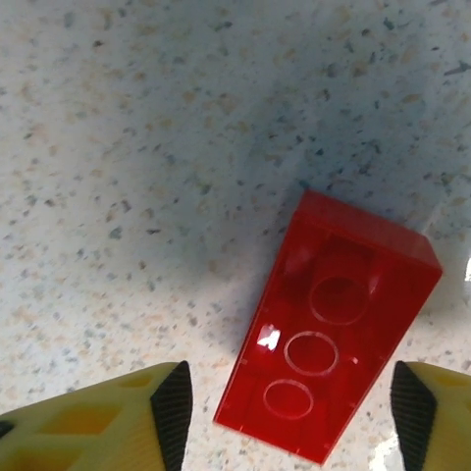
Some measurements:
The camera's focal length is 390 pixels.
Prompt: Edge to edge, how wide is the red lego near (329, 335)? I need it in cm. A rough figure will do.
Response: 3 centimetres

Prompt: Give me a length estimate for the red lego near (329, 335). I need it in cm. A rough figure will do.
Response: 7 centimetres

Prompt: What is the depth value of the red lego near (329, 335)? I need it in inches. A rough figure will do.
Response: 3 inches

